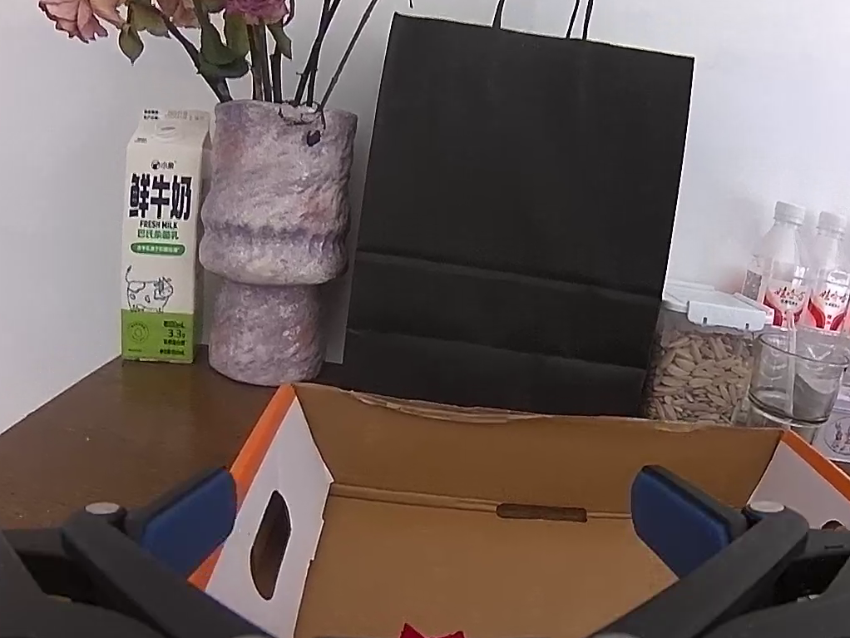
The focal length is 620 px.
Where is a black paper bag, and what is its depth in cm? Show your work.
Pixel: (525, 160)
Opposite edges: (368, 171), (673, 223)
Span in pixels = √((673 - 368)² + (223 - 171)²) = 309 px
Physical span ≈ 24.8 cm
Depth = focal length · physical span / span in pixels = 620 · 24.8 / 309 = 49.8 cm
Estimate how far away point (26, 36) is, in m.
0.56
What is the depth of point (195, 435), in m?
0.42
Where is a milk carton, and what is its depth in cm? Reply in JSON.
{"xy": [165, 156], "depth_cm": 49.8}
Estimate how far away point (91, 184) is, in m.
0.60
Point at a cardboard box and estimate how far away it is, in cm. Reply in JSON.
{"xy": [382, 516], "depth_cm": 35.0}
